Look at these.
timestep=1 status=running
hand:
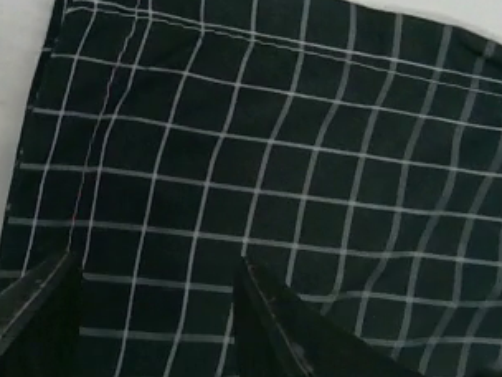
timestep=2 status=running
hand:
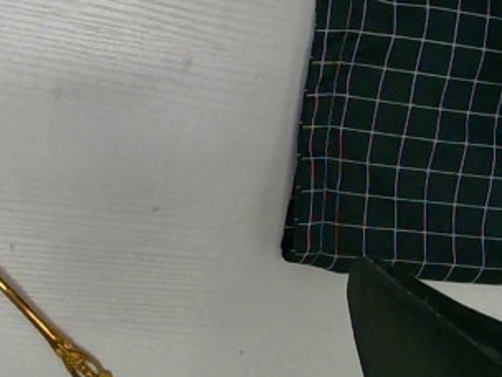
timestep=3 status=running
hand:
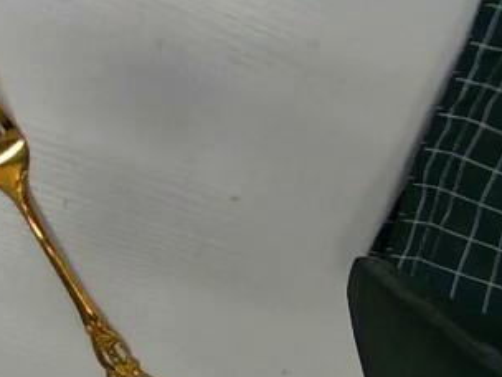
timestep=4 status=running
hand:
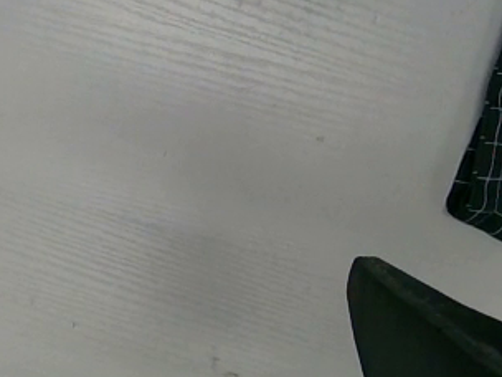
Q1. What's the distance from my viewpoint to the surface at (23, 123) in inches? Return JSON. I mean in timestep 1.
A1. {"result_in": 7.0}

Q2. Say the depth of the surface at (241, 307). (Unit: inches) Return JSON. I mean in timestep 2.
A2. {"result_in": 13.6}

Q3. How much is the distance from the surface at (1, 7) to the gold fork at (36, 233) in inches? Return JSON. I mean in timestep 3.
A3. {"result_in": 3.8}

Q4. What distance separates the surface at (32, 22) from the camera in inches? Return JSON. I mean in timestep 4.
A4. {"result_in": 11.9}

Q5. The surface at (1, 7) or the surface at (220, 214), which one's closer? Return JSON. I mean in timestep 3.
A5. {"result": "surface at (1, 7)"}

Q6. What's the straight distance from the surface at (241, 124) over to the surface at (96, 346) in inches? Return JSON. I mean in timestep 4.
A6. {"result_in": 5.4}

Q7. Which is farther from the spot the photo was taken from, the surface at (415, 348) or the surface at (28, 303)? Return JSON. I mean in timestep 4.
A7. {"result": "surface at (28, 303)"}

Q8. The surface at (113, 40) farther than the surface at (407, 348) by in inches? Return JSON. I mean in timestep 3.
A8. {"result_in": 5.8}

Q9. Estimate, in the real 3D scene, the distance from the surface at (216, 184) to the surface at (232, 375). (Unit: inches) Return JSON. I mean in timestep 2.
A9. {"result_in": 4.2}

